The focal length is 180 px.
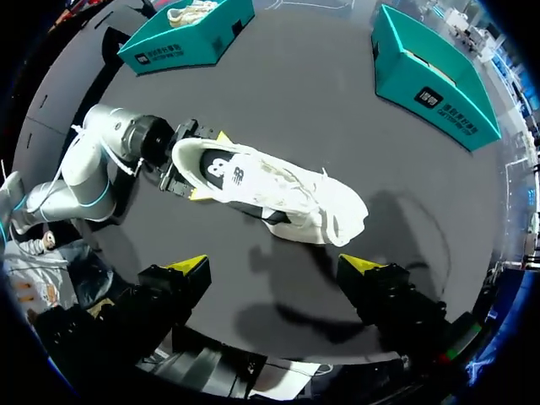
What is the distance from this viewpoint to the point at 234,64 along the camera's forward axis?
34.8 cm

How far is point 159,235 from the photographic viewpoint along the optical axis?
12.28 inches

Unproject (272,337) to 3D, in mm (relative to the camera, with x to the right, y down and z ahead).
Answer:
(-4, 283, 269)

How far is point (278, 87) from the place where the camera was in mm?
327

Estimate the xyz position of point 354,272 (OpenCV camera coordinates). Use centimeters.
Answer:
(4.9, 4.8, 9.4)

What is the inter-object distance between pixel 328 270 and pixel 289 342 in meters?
0.177

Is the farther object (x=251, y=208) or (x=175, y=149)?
(x=251, y=208)

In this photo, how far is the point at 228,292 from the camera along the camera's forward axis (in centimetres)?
28.8

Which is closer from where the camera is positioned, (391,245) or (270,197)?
(270,197)

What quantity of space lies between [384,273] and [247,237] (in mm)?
246

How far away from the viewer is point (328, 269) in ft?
0.913

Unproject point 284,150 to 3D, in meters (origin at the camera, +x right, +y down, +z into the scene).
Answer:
(0.019, -0.077, 0.309)

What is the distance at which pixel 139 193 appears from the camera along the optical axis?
1.079 feet

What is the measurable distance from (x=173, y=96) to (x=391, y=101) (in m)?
0.525

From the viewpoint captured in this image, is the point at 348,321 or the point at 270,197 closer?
the point at 270,197

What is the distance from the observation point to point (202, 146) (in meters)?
0.224

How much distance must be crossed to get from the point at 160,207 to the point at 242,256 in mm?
200

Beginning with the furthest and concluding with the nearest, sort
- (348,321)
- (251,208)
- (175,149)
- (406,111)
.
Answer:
1. (406,111)
2. (348,321)
3. (251,208)
4. (175,149)

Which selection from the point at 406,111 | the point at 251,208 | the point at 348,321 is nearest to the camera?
the point at 251,208

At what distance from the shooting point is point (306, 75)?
1.067 feet

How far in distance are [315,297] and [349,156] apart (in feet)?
0.853

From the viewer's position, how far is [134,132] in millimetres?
193

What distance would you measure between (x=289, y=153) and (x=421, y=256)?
347 mm
